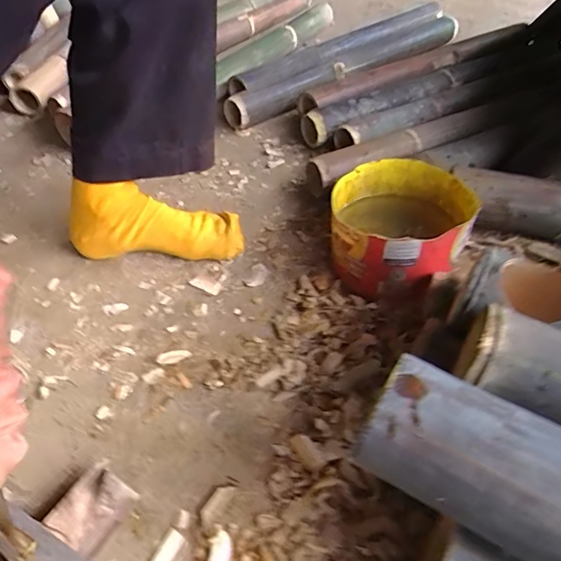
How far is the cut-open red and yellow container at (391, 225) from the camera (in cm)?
54.8
